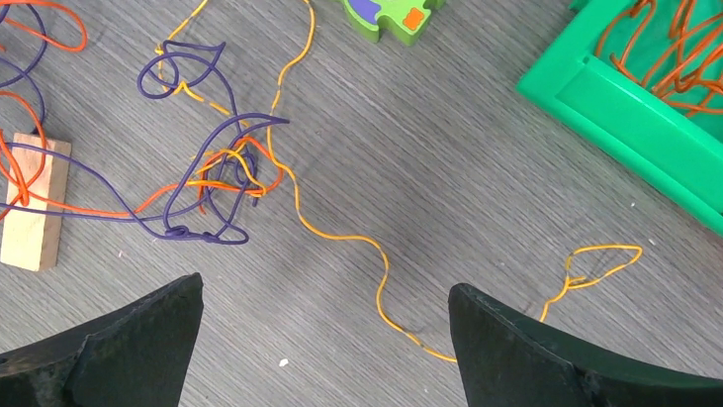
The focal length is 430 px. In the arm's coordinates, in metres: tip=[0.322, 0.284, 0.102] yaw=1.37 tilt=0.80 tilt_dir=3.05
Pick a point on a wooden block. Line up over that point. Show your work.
Wooden block: pixel (31, 228)
Going straight down, the gripper lands at: (343, 256)
Error right in the image ≈ -0.174 m
Error up in the image ≈ 0.015 m
Image right, in the arm's axes = (cos(yaw), sin(yaw)) = (cos(1.37), sin(1.37)) = (0.199, 0.980)
Image up, in the arm's axes = (-sin(yaw), cos(yaw)) = (-0.980, 0.199)
Move = error right · image right + error up · image up = -0.174 · (0.199, 0.980) + 0.015 · (-0.980, 0.199) = (-0.049, -0.168) m
Goal = tip + move = (0.322, 0.284) + (-0.049, -0.168) = (0.273, 0.116) m
Length of the move = √((-0.049)² + (-0.168)²) = 0.175 m
Already lined up (within 0.02 m)? 0.175 ≥ 0.02, so no
